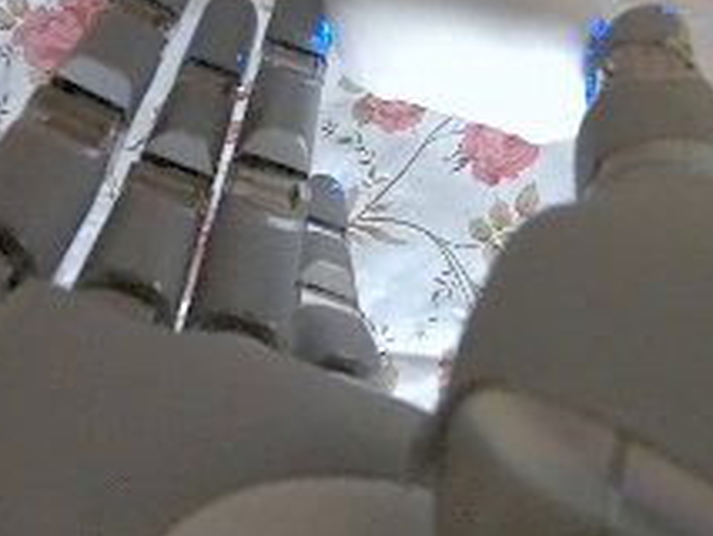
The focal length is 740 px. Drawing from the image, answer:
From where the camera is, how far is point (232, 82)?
0.495ft

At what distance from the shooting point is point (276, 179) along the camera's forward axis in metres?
0.14

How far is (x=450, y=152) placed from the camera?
60.5 centimetres

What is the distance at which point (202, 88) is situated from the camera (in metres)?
0.14

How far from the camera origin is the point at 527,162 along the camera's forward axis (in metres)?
0.60

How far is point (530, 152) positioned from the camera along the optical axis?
60.3cm

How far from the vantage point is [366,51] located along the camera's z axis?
0.478 ft
